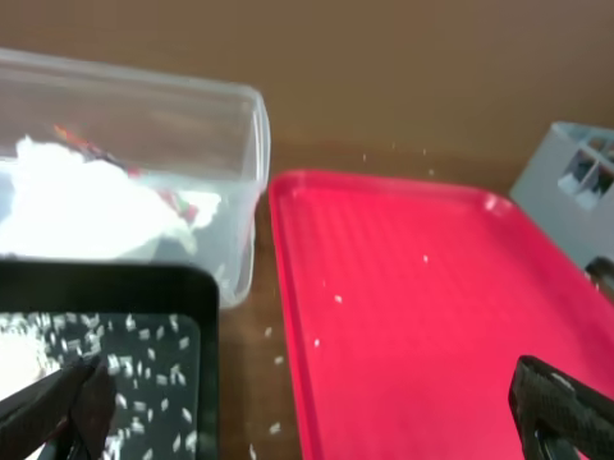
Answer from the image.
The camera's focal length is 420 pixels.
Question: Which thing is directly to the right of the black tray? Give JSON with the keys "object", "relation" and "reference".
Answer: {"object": "red tray", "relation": "right of", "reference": "black tray"}

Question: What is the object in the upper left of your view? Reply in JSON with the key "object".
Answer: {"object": "clear plastic container"}

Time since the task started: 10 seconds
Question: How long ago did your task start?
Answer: 10 seconds ago

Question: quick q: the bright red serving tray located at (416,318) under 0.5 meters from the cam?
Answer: Yes.

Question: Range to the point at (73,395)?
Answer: ~0.081 meters.

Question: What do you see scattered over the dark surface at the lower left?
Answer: Lots of small, irregular white bits are scattered over it.

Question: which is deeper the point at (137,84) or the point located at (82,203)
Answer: The point at (137,84).

